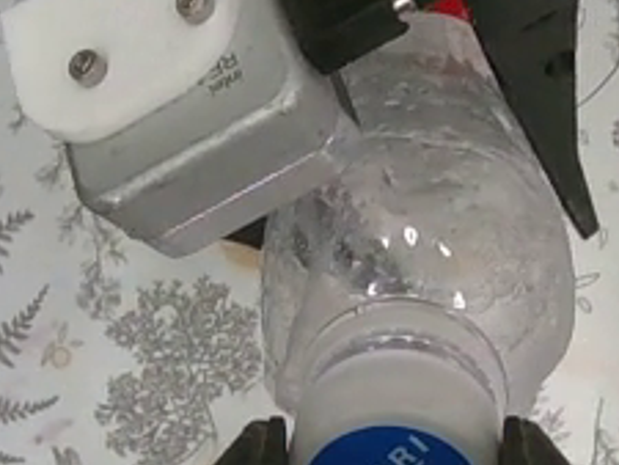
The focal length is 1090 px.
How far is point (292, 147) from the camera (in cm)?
16.7
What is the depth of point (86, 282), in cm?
41.6
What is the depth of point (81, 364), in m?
0.418
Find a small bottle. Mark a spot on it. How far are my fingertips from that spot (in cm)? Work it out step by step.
Where the fingertips would meet: at (398, 445), depth ~ 14.9 cm
Small bottle: at (416, 279), depth ~ 17.6 cm
Forward = object depth - fingertip depth = 17.6 - 14.9 = 2.7 cm
Right of the fingertips ~ 0.3 cm
Down from the fingertips ~ -2.4 cm
Total distance = sqrt(forward**2 + right**2 + down**2) = sqrt(2.7**2 + 0.3**2 + (-2.4)**2) = 3.6 cm
